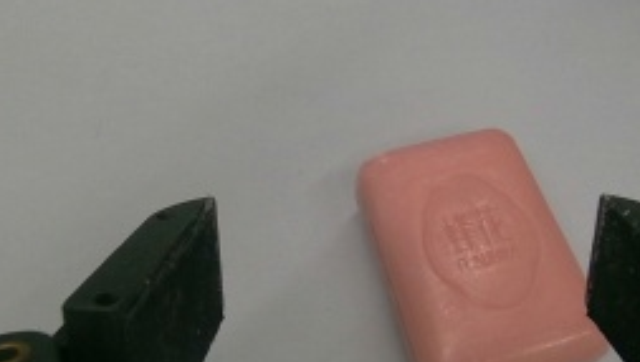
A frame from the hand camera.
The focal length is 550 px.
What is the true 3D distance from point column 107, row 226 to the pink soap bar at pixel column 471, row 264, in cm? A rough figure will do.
12 centimetres
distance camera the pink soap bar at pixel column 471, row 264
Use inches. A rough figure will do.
6 inches
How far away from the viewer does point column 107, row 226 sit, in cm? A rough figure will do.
19 centimetres
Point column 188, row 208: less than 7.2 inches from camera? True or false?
True
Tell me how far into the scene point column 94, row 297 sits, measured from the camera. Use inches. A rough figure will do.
3 inches
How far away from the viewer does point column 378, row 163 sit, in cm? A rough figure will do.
17 centimetres
